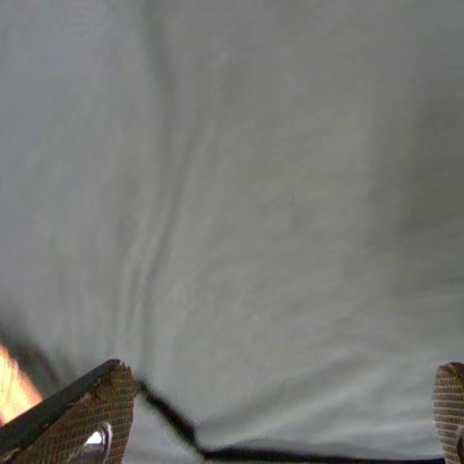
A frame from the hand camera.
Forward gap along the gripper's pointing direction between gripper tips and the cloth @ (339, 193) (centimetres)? 13.3
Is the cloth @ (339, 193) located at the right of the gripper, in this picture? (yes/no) yes
